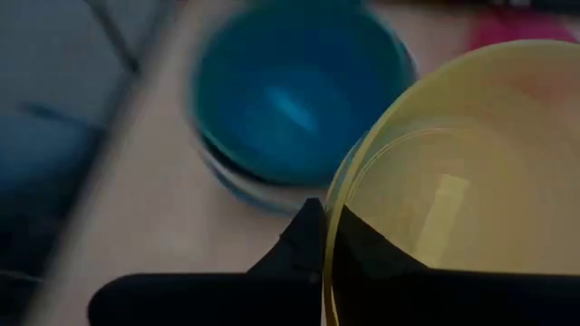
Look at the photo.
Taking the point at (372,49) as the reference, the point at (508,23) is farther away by 127 millimeters.
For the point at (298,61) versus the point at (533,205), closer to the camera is the point at (533,205).
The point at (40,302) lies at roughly 241 millimeters from the camera.
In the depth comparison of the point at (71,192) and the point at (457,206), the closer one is the point at (457,206).
